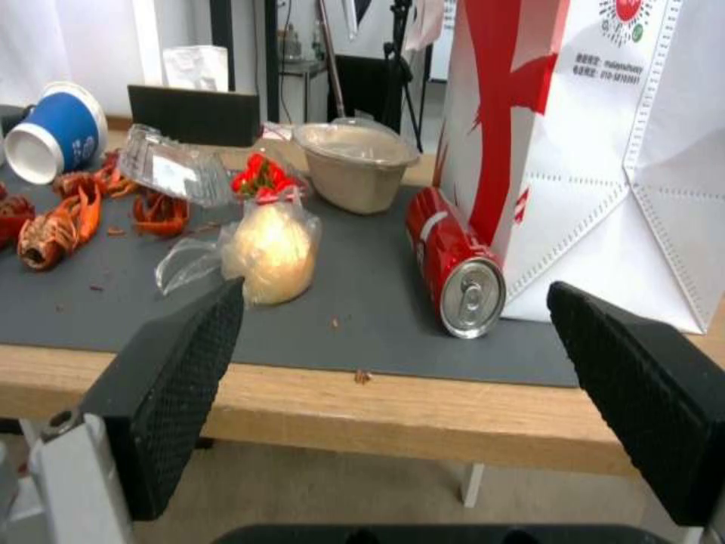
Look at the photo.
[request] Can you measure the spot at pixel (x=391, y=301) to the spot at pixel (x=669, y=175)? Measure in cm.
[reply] 23.6 cm.
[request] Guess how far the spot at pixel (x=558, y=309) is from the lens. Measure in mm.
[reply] 114 mm.
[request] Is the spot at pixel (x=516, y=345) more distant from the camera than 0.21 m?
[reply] Yes.
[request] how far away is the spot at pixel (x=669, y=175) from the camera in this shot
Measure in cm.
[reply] 29.1 cm.
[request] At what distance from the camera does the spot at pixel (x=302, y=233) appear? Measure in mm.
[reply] 322 mm.
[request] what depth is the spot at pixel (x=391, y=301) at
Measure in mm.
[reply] 334 mm.
